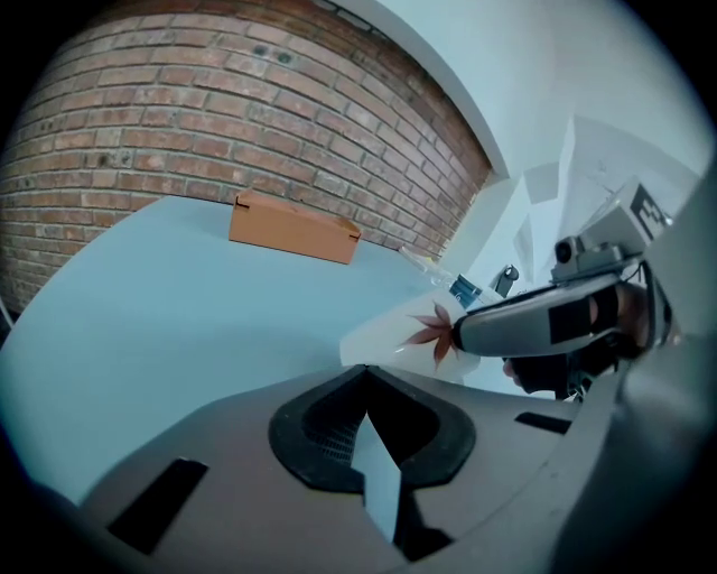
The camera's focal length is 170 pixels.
**What is the distance between the camera and point (224, 377)?**
9.7 centimetres

**Estimate the distance between the camera and point (411, 173).**
56.0 centimetres

**How far away does point (292, 370) sit from the point where this was shot?**
13.0 centimetres

**Depth ordering question: point (333, 321) in front of point (299, 272) relative to the camera? Answer yes or no.**
Yes

**What's the z-distance of point (441, 386) from the camera?**
7.4 centimetres

**If I drew a straight line from point (411, 173) to point (333, 321), how long would it be?**
63.4 centimetres

